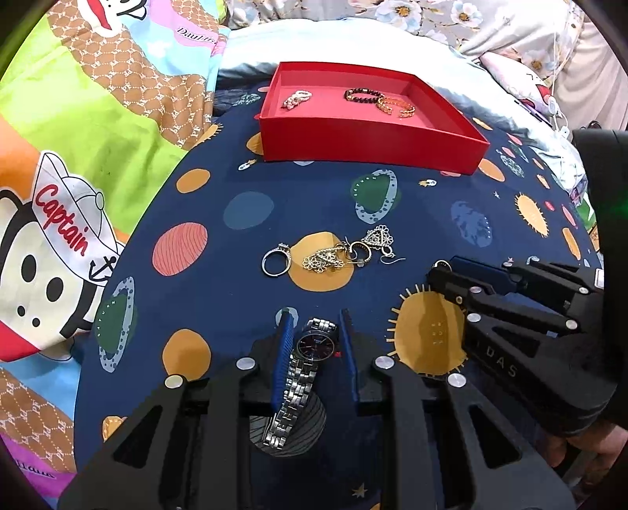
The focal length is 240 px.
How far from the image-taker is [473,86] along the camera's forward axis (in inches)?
16.48

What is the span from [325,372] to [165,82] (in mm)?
445

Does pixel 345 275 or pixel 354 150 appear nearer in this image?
pixel 345 275

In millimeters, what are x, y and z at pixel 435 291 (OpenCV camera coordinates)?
(87, 26, 156)

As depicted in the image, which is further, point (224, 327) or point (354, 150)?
point (354, 150)

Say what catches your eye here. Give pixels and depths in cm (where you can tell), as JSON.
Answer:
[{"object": "pink bead bracelet", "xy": [296, 98]}, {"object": "hoop earring", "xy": [359, 253]}, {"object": "silver ring", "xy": [275, 260]}, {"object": "gold chain bracelet", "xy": [397, 105]}, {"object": "dark bead bracelet", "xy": [362, 95]}, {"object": "red tray", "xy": [369, 142], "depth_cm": 20.1}]

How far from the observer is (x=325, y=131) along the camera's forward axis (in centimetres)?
19.0

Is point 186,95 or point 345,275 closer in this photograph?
point 345,275

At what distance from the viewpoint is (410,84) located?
32.7 centimetres

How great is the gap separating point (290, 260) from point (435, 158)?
18.3 centimetres

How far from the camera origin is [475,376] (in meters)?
0.123

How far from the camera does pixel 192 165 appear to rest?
215 mm

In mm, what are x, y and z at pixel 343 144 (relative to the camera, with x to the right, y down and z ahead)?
(27, -101, 203)

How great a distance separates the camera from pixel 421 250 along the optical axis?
17.3cm

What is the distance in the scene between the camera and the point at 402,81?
12.84 inches

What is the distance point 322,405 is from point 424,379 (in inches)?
2.72

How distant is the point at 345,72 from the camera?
1.045 feet

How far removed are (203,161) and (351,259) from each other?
0.593 ft
